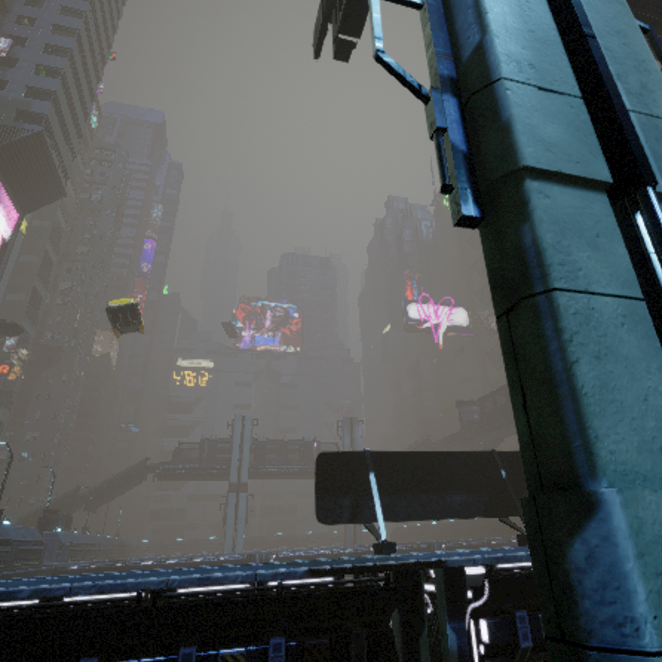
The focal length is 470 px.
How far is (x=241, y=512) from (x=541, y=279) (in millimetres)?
60574

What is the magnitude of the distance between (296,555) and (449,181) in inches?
1465

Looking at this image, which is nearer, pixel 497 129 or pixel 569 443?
pixel 569 443

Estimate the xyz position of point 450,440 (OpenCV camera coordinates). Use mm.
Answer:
(16603, 14554, 65239)

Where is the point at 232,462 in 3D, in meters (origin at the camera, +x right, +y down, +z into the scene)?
(-11.52, 15.47, 60.35)

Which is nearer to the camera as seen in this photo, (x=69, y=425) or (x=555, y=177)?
(x=555, y=177)

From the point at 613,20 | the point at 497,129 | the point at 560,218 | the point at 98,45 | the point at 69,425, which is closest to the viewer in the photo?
the point at 560,218

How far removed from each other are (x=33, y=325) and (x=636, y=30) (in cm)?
8051

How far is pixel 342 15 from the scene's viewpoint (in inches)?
471

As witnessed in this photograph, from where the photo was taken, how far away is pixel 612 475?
2363 millimetres

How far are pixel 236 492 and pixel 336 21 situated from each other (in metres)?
55.1

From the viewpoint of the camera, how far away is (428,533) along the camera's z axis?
2793 inches

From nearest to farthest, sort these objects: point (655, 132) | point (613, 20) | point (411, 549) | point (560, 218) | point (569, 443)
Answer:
point (569, 443) → point (560, 218) → point (655, 132) → point (613, 20) → point (411, 549)

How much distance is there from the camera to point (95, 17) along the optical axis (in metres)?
52.0

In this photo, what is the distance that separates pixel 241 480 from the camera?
59.8m

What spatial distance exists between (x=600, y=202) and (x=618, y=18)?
2692 mm

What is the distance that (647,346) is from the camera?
9.03 ft

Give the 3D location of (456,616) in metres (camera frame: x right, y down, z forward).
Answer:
(2.31, 5.08, 8.90)

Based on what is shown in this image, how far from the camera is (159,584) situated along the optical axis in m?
7.50

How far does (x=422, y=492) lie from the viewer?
1533 cm

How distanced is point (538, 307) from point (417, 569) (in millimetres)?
6892

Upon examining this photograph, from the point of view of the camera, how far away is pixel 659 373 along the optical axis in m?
2.69

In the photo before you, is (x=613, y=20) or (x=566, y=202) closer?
(x=566, y=202)
